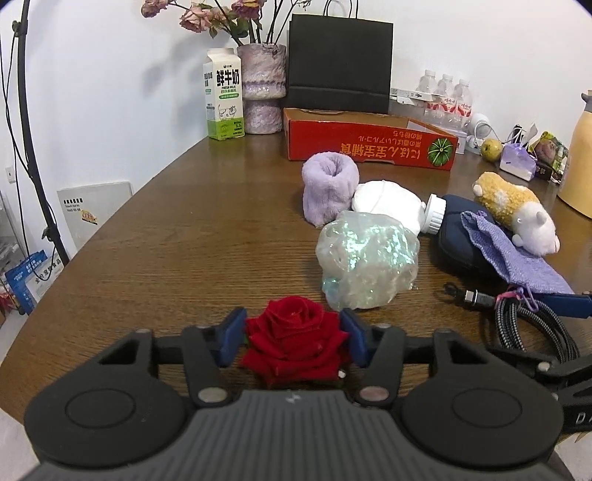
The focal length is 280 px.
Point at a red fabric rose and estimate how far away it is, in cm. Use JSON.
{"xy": [296, 341], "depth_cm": 12.3}
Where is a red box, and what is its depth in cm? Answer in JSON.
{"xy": [399, 141], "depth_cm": 43.8}
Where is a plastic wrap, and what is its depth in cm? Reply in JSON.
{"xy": [366, 254], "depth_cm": 15.1}
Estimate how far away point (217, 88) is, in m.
0.541
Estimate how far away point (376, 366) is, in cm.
7.3
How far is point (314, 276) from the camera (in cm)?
20.9
